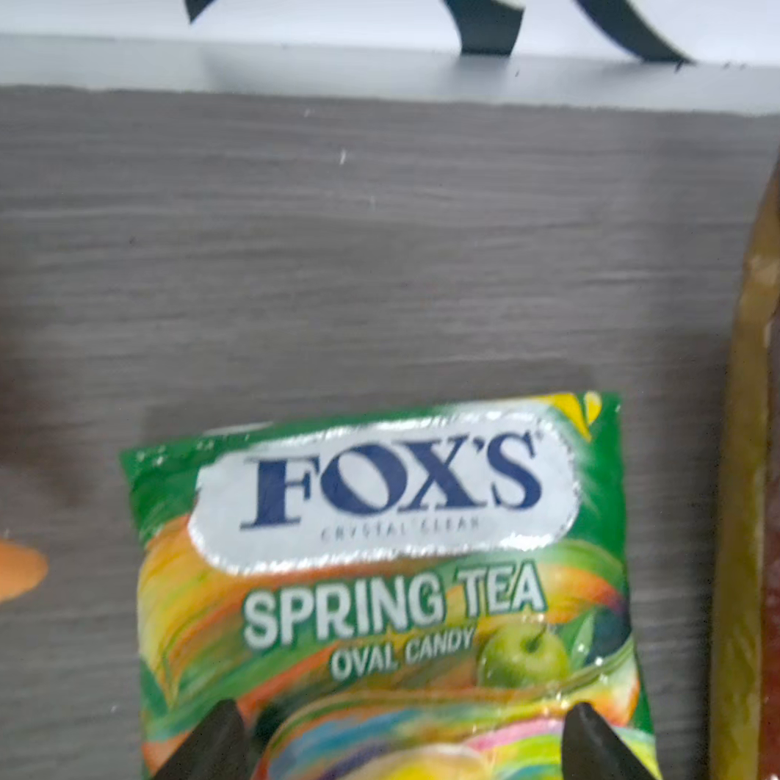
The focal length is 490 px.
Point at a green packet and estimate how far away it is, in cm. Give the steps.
Pixel: (386, 576)
Edge pixels: (141, 679), (631, 629)
Size in pixels = sqrt((631 - 141)^2 + (679 - 629)^2) = 493 px
Physical size ≈ 11.4 cm
Depth = focal length * physical size / size in pixels = 490 * 11.4 / 493 = 11.3 cm
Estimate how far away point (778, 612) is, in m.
0.12
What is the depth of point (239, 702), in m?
0.10
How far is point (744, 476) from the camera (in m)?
0.13
